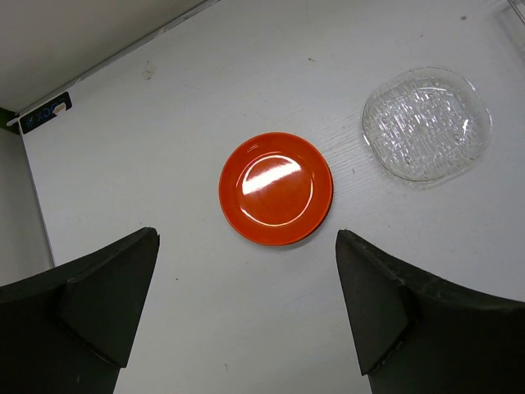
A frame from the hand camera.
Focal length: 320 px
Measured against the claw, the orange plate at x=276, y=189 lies right.
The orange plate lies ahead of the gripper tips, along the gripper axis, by 20.9 cm.
